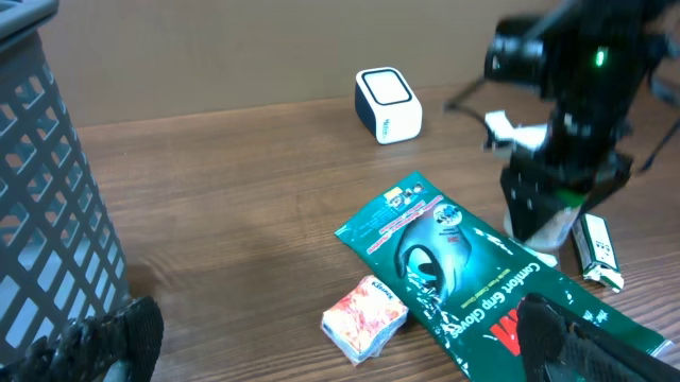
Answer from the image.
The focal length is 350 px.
How far does the TCP still need to travel forward to reach the level of the green packet seen at (461, 275)? Reply in plain English.
Roughly 21.0 cm ahead of the tips.
Is the target, the green packet seen at (461, 275), left or right of where the fingers are? Reply in plain English.
Right, I think.
